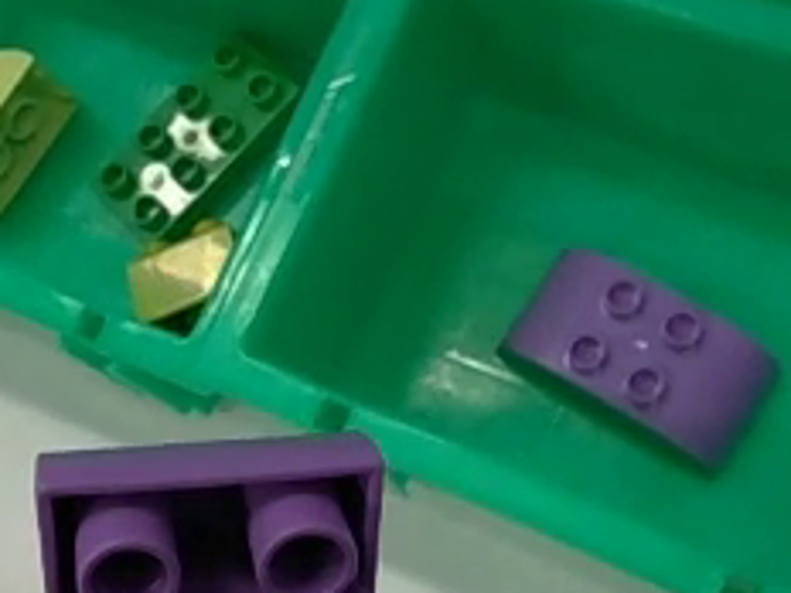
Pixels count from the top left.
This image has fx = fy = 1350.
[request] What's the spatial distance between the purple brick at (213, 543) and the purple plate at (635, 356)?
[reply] 22.4 centimetres.
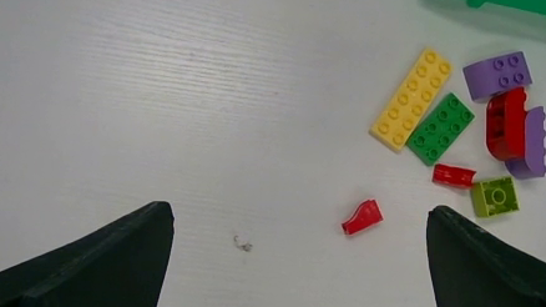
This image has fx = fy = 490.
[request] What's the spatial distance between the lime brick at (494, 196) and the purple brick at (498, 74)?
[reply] 10.9 centimetres.
